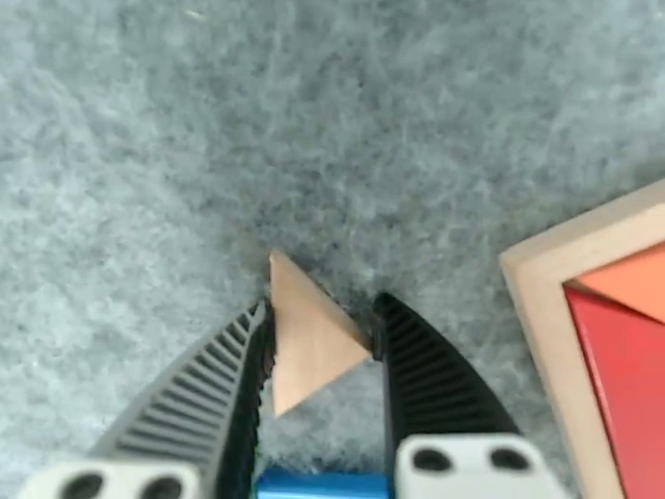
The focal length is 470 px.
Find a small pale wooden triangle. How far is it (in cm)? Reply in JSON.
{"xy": [306, 338], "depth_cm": 10.9}
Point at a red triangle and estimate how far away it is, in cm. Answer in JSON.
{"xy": [623, 384], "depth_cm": 11.7}
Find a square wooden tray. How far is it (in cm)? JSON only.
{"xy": [535, 292], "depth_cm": 10.8}
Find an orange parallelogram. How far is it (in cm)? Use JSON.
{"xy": [630, 285], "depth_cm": 10.7}
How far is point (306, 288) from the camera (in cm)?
10.8
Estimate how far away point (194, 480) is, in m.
0.069
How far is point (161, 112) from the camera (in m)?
0.097
